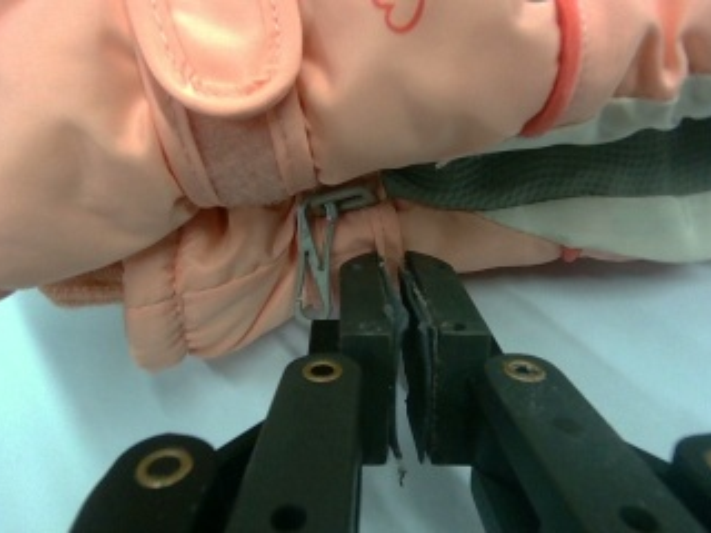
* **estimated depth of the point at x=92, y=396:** 0.138 m
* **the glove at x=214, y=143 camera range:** 0.088 m
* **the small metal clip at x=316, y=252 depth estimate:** 0.100 m
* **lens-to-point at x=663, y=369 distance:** 0.117 m
